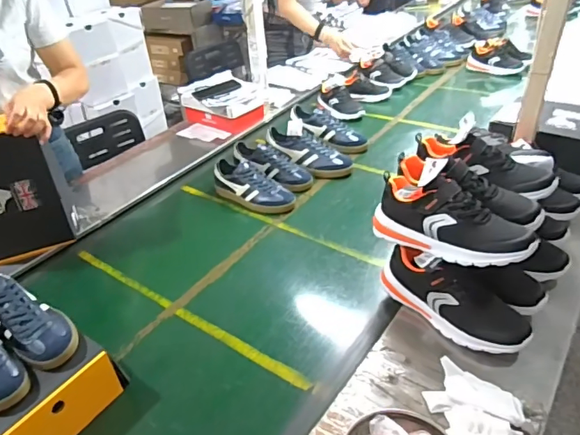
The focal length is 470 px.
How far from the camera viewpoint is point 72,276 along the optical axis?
1175 millimetres

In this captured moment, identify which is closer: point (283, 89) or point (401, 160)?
point (401, 160)

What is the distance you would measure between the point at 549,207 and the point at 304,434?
772mm

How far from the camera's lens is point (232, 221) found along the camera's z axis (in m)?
1.359

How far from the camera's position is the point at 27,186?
103.3 cm

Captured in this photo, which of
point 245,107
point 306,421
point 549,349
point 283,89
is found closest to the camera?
point 306,421

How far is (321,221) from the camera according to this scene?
1.200 m

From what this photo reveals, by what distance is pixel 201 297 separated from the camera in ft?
3.238

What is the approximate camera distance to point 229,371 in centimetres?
83.1

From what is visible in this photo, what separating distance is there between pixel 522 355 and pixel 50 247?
1.053 m

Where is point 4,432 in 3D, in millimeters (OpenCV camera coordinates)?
(-410, 308, 650)

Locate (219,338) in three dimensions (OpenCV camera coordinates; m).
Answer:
(-0.136, 0.232, 0.897)

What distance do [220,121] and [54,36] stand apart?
579 mm

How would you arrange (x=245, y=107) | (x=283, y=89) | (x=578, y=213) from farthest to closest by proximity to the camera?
(x=283, y=89), (x=245, y=107), (x=578, y=213)

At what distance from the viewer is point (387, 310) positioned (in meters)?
0.941

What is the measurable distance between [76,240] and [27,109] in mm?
348

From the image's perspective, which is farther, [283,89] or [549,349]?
[283,89]

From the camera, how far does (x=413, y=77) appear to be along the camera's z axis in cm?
203.8

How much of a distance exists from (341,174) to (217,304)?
60.0 cm

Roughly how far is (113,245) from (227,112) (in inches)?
24.17

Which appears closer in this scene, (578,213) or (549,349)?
(549,349)

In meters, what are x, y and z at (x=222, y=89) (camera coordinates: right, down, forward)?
(-0.246, -0.462, 1.689)

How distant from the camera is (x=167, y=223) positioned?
4.344 ft
